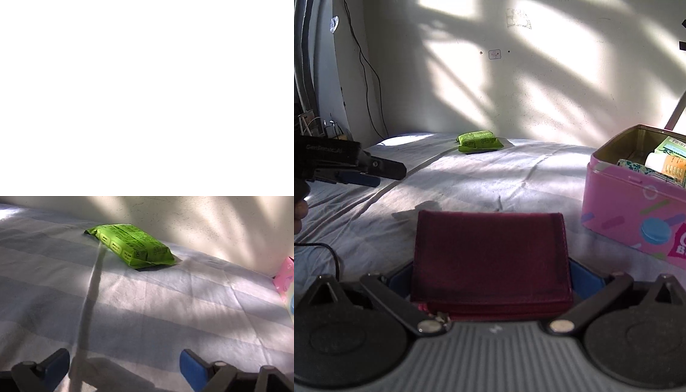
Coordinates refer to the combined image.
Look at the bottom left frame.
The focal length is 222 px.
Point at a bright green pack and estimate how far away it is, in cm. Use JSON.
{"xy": [130, 248], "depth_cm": 29.3}
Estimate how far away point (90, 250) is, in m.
0.31
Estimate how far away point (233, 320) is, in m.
0.26
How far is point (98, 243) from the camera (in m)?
0.34
